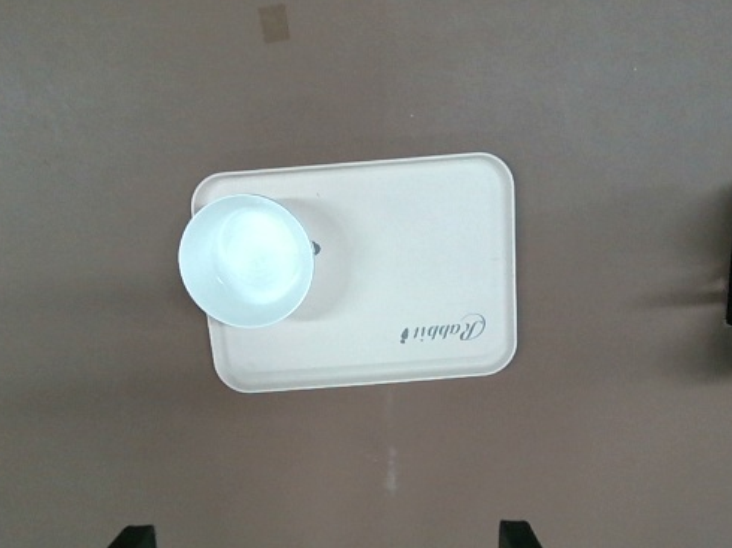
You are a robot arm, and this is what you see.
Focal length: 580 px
Guess how far the cream tray is from the lens. -> 0.571 m
What's the grasp width for the white bowl? -> 0.117 m
How much distance lies between the cream tray seen at (393, 265) and the white bowl seen at (244, 262), point to point? -> 0.144 m
